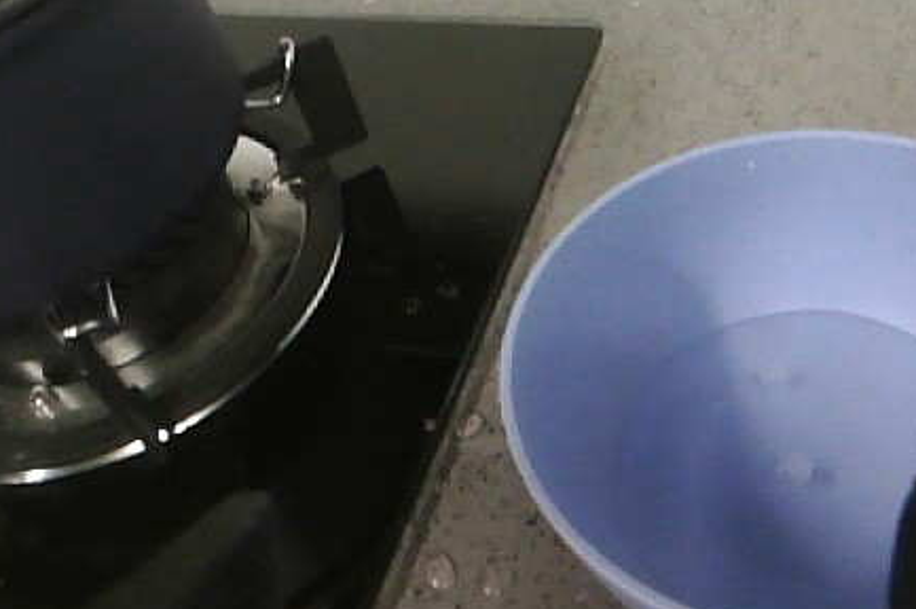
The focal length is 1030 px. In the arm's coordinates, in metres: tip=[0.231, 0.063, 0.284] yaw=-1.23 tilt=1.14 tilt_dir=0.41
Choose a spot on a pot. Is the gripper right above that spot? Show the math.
Pot: pixel (77, 98)
Where the gripper would land: below the picture
Gap right in the picture ~ -0.138 m
Gap up in the picture ~ 0.166 m
Picture right, in the arm's axes = (cos(yaw), sin(yaw)) = (cos(-1.23), sin(-1.23)) = (0.334, -0.942)
Picture up, in the arm's axes = (-sin(yaw), cos(yaw)) = (0.942, 0.334)
Move = gap right * picture right + gap up * picture up = -0.138 * (0.334, -0.942) + 0.166 * (0.942, 0.334) = (0.110, 0.185) m
Goal = tip + move = (0.231, 0.063) + (0.110, 0.185) = (0.341, 0.248) m
Distance to move = sqrt(0.110**2 + 0.185**2) = 0.215 m
Lined up (within 0.02 m)? 0.215 >= 0.02, so no
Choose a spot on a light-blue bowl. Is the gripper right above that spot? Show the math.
Light-blue bowl: pixel (792, 322)
Where the gripper would land: below the picture
Gap right in the picture ~ 0.038 m
Gap up in the picture ~ 0.150 m
Picture right, in the arm's axes = (cos(yaw), sin(yaw)) = (cos(-1.23), sin(-1.23)) = (0.334, -0.942)
Picture up, in the arm's axes = (-sin(yaw), cos(yaw)) = (0.942, 0.334)
Move = gap right * picture right + gap up * picture up = 0.038 * (0.334, -0.942) + 0.150 * (0.942, 0.334) = (0.154, 0.014) m
Goal = tip + move = (0.231, 0.063) + (0.154, 0.014) = (0.385, 0.077) m
Distance to move = sqrt(0.154**2 + 0.014**2) = 0.155 m
Lined up (within 0.02 m)? 0.155 >= 0.02, so no
